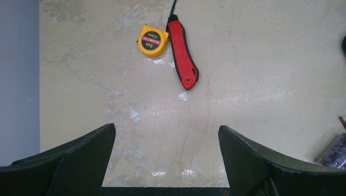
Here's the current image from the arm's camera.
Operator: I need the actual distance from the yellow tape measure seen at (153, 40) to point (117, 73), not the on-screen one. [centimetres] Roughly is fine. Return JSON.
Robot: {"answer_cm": 11}
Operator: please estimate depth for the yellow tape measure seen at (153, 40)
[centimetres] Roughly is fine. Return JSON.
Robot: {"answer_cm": 35}
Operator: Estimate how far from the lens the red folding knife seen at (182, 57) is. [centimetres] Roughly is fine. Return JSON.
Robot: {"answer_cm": 34}
